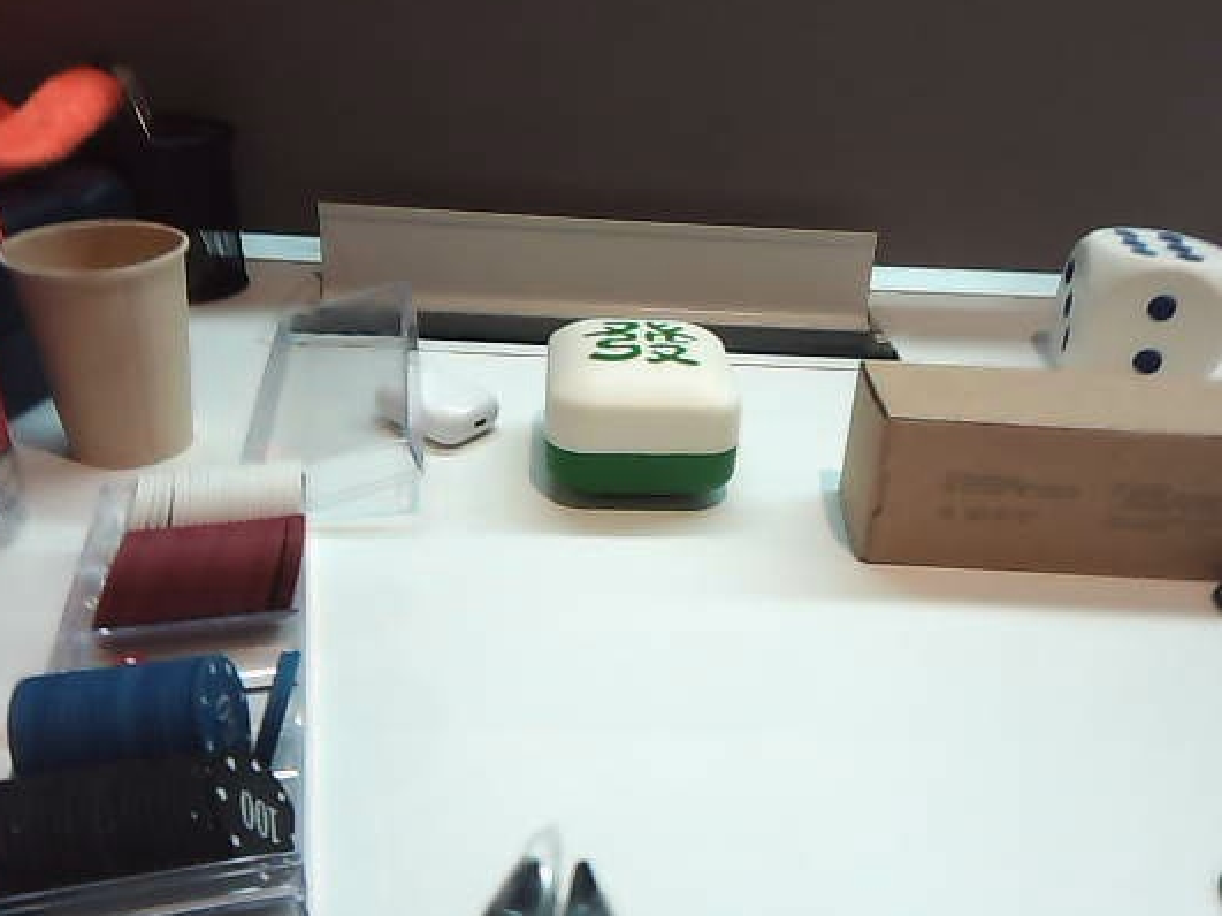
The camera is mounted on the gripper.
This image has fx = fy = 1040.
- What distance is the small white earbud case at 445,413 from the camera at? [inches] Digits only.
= 19.9
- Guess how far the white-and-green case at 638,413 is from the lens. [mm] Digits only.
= 443
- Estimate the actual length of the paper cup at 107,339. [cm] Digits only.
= 10.8
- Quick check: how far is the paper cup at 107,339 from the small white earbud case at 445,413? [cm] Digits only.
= 14.6
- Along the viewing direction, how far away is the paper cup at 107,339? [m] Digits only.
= 0.443
